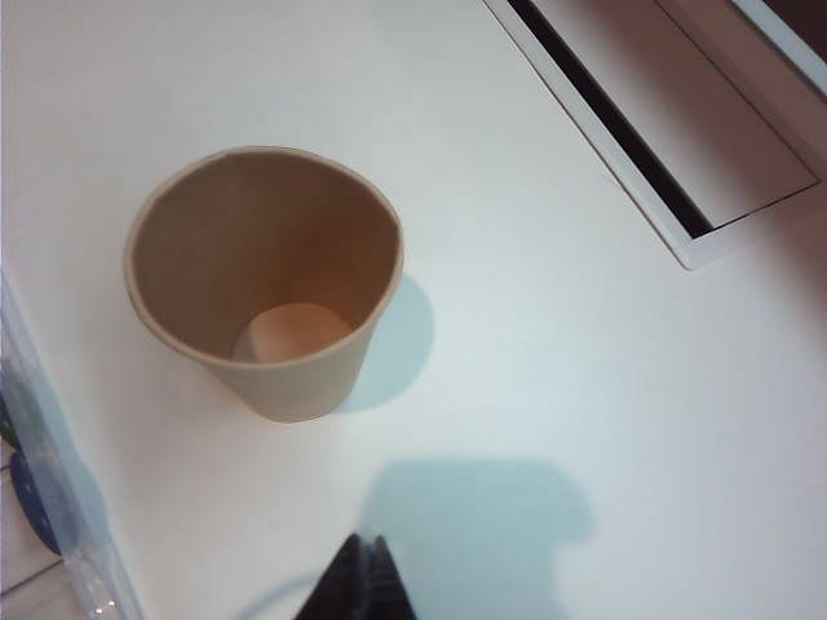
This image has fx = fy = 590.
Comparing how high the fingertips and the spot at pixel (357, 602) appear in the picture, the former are higher.
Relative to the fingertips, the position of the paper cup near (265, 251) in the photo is higher.
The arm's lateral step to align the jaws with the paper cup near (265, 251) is 51 millimeters to the left.
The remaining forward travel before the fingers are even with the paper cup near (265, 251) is 133 millimeters.
